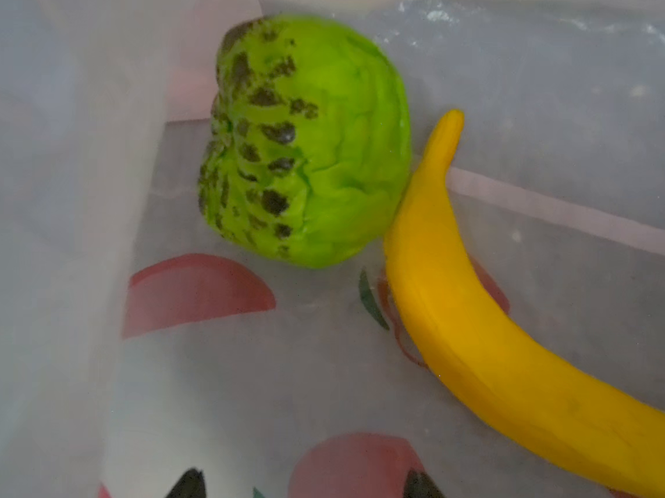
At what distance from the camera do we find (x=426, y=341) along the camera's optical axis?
0.127m

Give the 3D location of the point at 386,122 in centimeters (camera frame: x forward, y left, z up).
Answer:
(12.0, -1.5, 3.5)

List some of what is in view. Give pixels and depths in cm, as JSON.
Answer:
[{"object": "yellow banana", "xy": [526, 376], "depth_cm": 12.0}, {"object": "green bumpy ball", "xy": [309, 146], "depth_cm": 10.8}]

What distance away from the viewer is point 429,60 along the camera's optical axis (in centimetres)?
17.7

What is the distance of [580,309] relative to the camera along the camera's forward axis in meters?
0.155

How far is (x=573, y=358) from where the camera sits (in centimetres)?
15.2

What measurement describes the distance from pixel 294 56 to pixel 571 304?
0.132 m

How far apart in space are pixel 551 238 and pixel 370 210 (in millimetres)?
84

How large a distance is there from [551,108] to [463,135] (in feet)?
0.123

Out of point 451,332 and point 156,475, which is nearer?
point 451,332

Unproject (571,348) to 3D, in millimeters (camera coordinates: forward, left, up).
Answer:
(153, -89, -35)

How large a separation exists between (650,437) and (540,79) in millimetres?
131

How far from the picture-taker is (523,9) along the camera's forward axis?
0.181m

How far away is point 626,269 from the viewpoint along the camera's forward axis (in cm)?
15.8

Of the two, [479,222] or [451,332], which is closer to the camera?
[451,332]

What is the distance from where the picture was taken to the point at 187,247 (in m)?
0.162

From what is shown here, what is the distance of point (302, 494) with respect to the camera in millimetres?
143

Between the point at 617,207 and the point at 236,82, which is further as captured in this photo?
the point at 617,207
